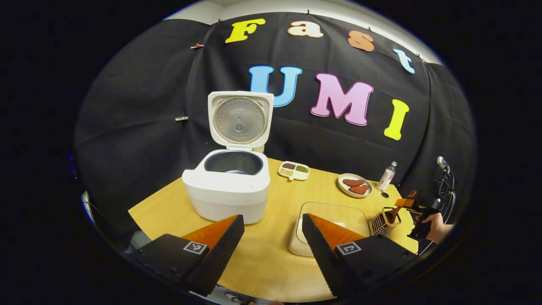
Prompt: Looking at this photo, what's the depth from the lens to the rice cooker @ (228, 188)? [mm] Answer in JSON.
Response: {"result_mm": 270}

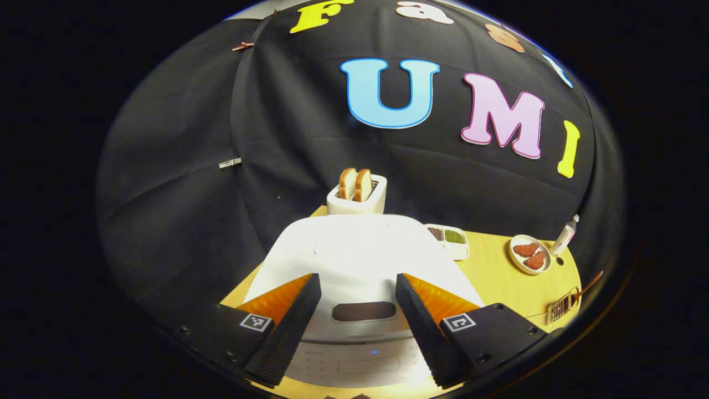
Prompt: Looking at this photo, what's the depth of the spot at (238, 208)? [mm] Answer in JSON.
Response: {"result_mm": 679}

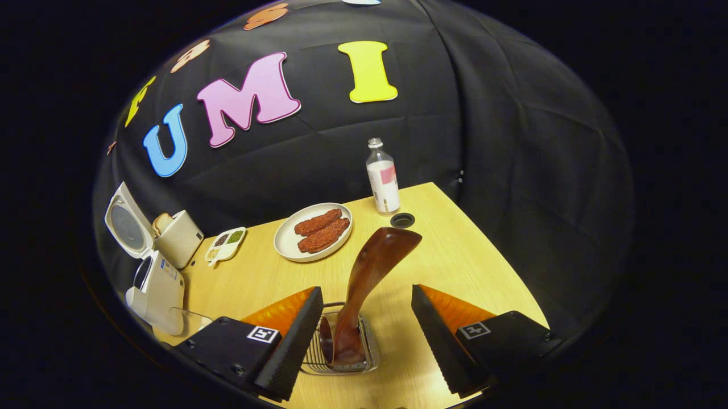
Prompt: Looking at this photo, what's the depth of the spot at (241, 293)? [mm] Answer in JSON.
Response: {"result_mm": 295}

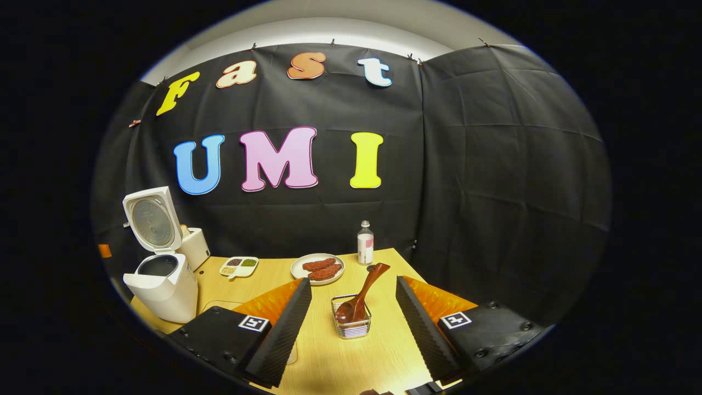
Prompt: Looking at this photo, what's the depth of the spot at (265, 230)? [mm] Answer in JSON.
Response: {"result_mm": 774}

